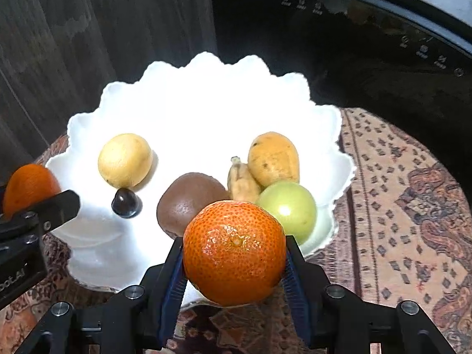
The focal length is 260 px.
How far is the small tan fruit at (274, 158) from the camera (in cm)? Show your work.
Physical span ≈ 4.6 cm
Opposite edges: (247, 162), (298, 155)
Apparent span = √((298 - 247)² + (162 - 155)²) = 51 px
Distance from the camera = focal length · physical span / apparent span = 260 · 4.6 / 51 = 23.5 cm
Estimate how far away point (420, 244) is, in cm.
20.7
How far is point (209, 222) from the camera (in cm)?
10.2
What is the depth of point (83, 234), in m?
0.200
